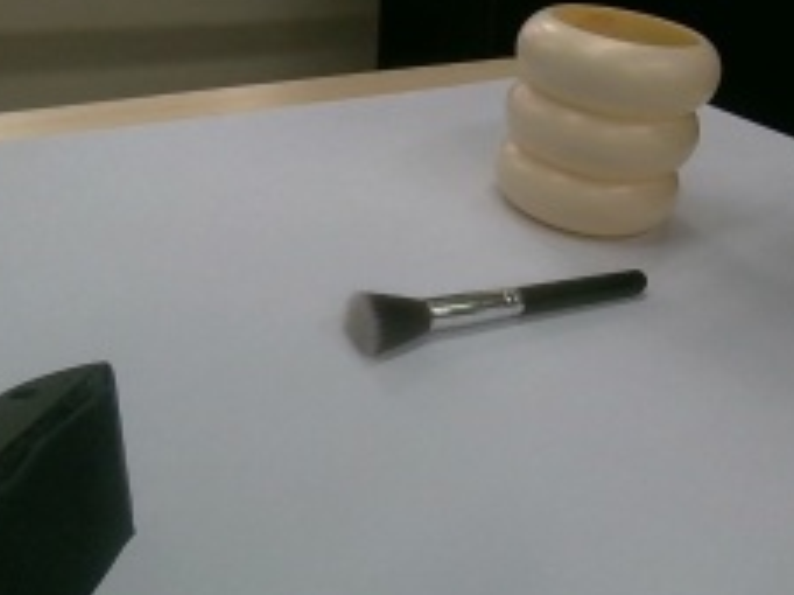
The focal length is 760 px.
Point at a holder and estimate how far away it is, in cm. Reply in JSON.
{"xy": [613, 120], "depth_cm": 36.5}
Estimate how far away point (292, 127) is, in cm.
47.5
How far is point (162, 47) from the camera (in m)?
1.55
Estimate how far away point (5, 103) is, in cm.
142.7
